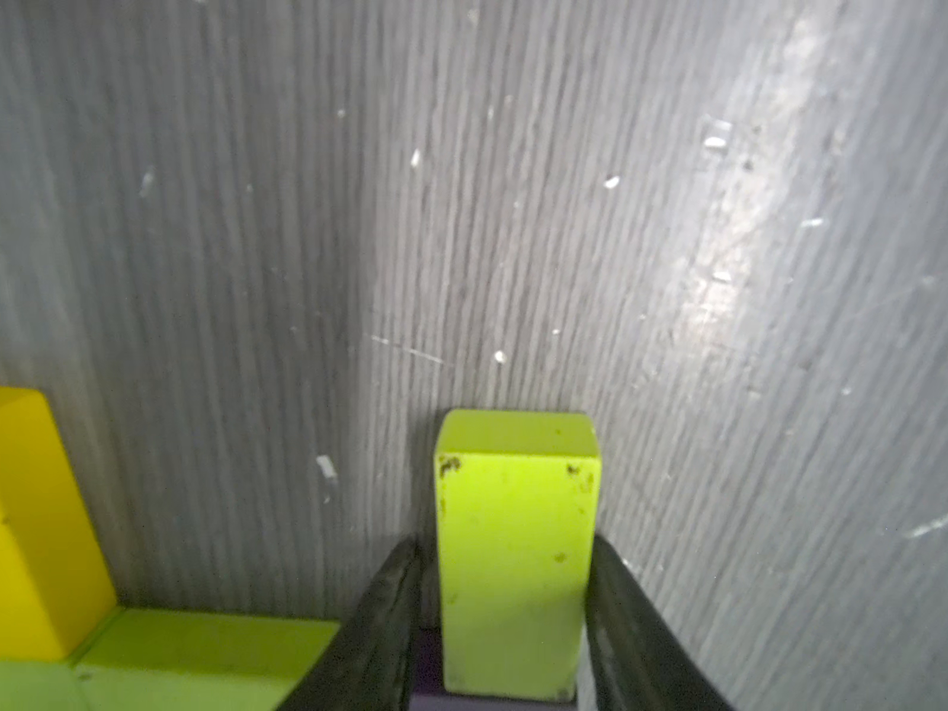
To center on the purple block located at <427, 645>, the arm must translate left.
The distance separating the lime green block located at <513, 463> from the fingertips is 1.6 in.
